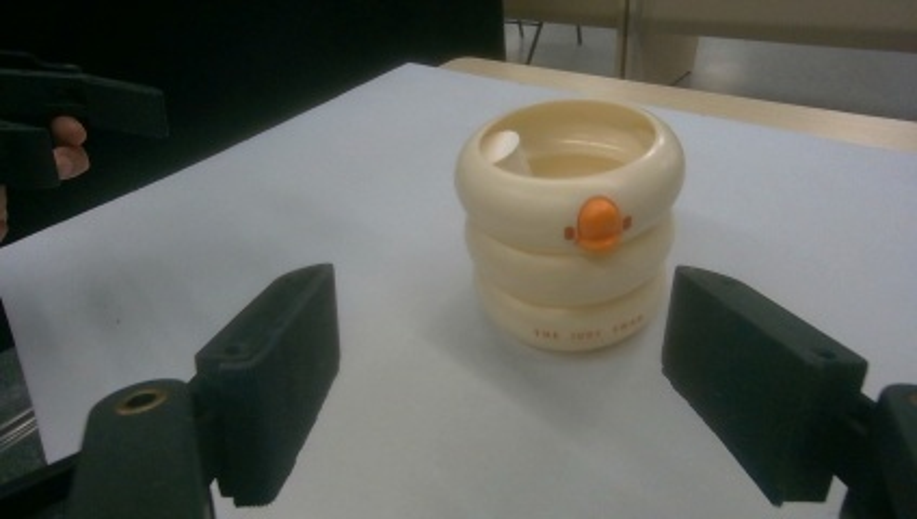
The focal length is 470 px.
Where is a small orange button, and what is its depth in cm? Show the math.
Position in the image: (600, 221)
Edge pixels: (600, 197), (600, 251)
Size in the image = 251 - 197 = 54 px
Real size ≈ 2.1 cm
Depth = focal length * real size / size in the image = 470 * 2.1 / 54 = 18.3 cm
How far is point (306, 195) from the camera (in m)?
0.409
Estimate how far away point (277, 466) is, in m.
0.069
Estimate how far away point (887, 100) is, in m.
1.757
